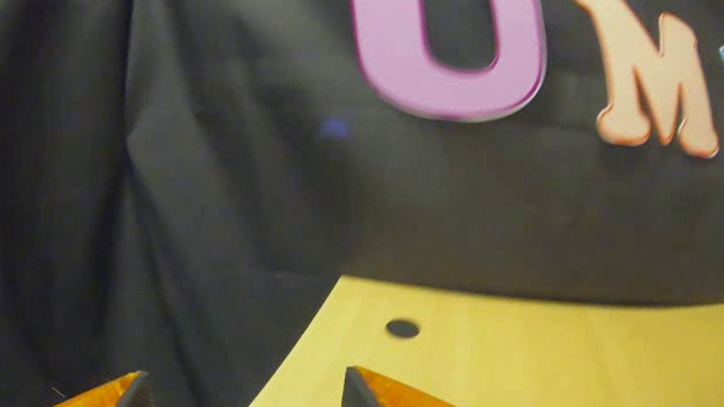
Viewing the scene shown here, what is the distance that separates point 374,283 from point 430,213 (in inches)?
7.28

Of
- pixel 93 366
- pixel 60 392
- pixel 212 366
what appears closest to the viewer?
pixel 60 392

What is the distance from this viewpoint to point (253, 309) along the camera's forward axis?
0.716 m

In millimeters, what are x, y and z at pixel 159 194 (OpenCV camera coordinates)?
(-370, -23, 607)

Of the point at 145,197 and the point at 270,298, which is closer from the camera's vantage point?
the point at 145,197

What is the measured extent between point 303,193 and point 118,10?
50.5 cm

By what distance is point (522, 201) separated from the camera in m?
0.550

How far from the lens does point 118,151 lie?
1.776ft

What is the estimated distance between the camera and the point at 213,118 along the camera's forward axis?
1.908 feet

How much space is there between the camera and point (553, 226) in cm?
55.5

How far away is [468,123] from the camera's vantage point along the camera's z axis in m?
0.518

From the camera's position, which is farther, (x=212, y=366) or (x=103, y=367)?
(x=212, y=366)

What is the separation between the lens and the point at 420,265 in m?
0.635

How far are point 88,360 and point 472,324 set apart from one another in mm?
704

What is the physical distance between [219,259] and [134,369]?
0.344m

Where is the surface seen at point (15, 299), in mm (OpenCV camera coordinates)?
(-523, 171, 364)

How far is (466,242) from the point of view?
59.8 cm

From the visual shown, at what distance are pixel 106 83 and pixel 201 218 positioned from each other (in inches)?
13.30

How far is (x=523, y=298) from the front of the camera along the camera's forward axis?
2.029 feet

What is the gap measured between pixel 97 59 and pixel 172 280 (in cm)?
52.2

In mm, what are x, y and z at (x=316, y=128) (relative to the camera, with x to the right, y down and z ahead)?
(-67, -132, 563)

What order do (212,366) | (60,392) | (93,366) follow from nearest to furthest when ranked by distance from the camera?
(60,392) < (93,366) < (212,366)

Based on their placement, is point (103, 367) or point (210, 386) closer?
point (103, 367)
